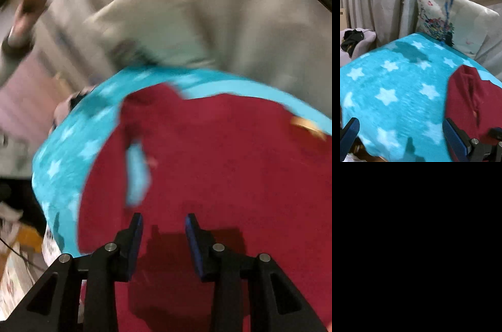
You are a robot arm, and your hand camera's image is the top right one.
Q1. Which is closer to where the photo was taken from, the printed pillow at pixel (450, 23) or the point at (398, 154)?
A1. That's the point at (398, 154).

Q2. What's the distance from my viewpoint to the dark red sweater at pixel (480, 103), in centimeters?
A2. Its depth is about 28.9 centimeters.

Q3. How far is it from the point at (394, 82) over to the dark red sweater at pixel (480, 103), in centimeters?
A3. About 26.3 centimeters.

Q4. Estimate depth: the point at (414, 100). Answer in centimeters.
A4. Somewhere near 26.3 centimeters.

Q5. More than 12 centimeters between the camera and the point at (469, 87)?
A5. yes

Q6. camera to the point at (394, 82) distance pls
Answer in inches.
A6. That's 11.3 inches.

